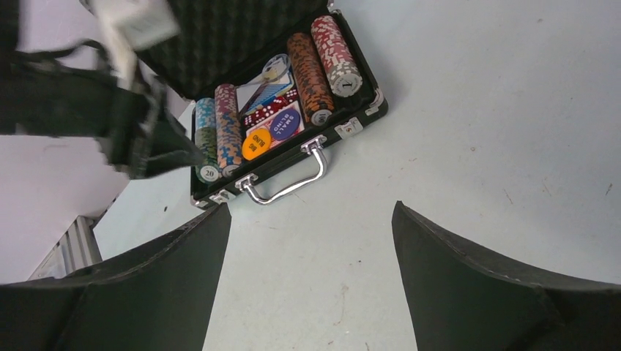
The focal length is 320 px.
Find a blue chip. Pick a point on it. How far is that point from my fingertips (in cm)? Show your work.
Where the fingertips would meet: at (309, 211), depth ~ 14.9 cm
Blue chip: at (285, 123), depth ~ 42.1 cm
Ahead = object depth - fingertip depth = 42.1 - 14.9 = 27.2 cm
Right of the fingertips ~ -3.5 cm
Down from the fingertips ~ -8.6 cm
Straight-line distance = sqrt(ahead**2 + right**2 + down**2) = sqrt(27.2**2 + (-3.5)**2 + (-8.6)**2) = 28.7 cm
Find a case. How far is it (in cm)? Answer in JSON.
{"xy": [236, 31], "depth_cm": 48.7}
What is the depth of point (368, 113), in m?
0.360
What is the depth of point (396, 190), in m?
0.333
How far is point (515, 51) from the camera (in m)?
0.330
